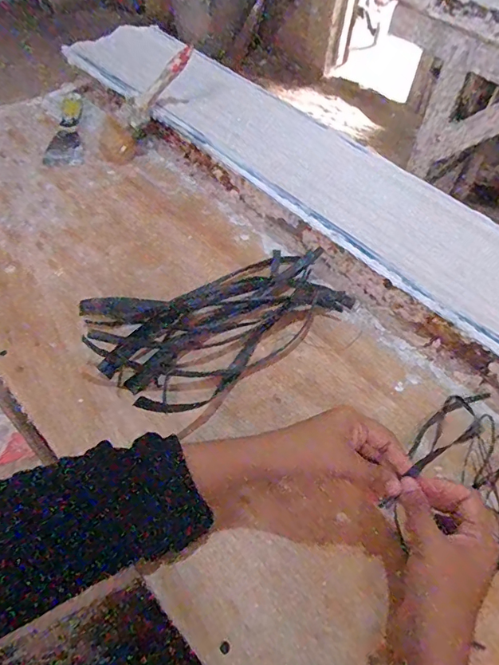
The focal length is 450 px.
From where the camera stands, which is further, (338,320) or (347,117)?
(347,117)

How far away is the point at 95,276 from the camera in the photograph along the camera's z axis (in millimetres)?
569

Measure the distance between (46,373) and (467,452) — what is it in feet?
1.462

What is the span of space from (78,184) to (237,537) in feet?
1.800

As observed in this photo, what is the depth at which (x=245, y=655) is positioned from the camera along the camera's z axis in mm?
351

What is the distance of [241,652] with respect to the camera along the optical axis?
35.2cm

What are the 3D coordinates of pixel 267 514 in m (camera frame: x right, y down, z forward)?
(0.016, 0.162, 0.403)

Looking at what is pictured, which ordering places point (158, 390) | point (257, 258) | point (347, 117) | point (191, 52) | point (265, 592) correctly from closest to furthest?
point (265, 592), point (158, 390), point (257, 258), point (191, 52), point (347, 117)

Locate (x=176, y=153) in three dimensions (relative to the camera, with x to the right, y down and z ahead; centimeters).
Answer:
(-11.8, -28.8, 72.8)

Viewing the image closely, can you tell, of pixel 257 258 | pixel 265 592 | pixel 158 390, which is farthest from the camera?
pixel 257 258

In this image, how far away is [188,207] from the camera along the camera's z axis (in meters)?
0.668

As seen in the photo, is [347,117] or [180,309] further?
[347,117]

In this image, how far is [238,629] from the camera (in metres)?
0.359

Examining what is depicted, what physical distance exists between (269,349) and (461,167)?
75.36 inches

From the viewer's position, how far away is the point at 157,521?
390 millimetres

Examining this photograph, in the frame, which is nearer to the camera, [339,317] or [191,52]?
[339,317]

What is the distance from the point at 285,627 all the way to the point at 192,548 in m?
0.096

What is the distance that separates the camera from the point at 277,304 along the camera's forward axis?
0.558 m

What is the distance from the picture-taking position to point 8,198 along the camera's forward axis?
25.38 inches

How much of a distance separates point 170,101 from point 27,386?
51.4 centimetres

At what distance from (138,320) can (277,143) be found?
39.3cm

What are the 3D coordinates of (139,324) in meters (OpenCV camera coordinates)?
(-0.124, -0.009, 0.513)

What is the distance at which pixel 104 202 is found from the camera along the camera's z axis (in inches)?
25.72
